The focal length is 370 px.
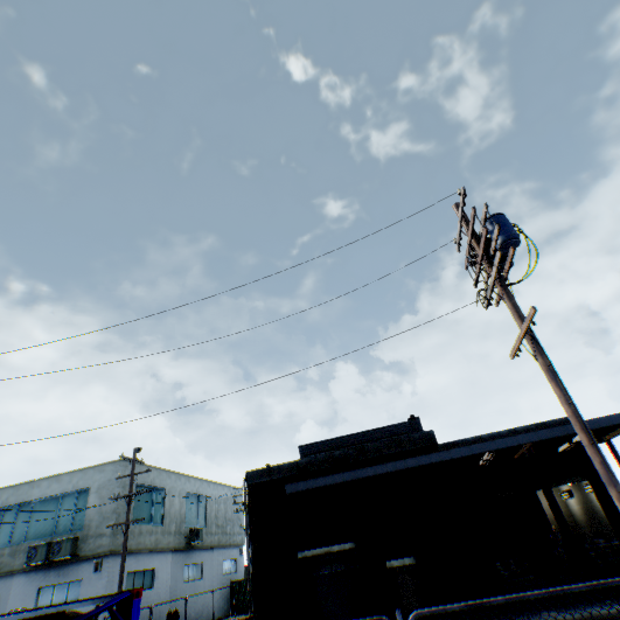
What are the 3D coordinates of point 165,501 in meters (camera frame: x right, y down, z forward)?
(-10.62, 13.97, 28.19)

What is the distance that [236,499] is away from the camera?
39302 mm

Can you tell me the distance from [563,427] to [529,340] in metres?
11.7

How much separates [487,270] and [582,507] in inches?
888

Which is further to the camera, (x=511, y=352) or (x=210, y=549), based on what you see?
(x=210, y=549)

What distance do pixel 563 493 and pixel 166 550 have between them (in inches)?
1066

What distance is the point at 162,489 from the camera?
2853cm

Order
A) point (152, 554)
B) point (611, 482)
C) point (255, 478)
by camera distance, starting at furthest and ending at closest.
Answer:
1. point (152, 554)
2. point (255, 478)
3. point (611, 482)

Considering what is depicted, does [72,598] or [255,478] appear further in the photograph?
[72,598]

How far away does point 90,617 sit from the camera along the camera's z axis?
5.49m

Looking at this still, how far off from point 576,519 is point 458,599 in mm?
13959

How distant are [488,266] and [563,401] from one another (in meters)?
3.14

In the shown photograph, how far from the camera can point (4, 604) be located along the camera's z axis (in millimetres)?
22668

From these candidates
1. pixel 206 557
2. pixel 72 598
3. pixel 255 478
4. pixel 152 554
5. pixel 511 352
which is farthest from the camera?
pixel 206 557

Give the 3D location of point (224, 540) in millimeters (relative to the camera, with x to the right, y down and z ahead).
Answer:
(-7726, 20759, 35068)

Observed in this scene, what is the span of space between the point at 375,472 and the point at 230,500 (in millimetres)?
25873

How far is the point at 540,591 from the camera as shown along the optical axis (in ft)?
17.2

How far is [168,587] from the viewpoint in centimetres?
2661

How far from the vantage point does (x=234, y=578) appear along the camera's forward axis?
116 feet

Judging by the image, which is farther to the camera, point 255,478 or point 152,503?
point 152,503

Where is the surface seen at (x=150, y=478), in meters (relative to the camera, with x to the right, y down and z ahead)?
(-11.35, 11.87, 27.18)

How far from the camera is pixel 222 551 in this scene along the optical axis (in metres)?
34.5

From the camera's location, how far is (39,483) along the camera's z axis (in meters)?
25.7
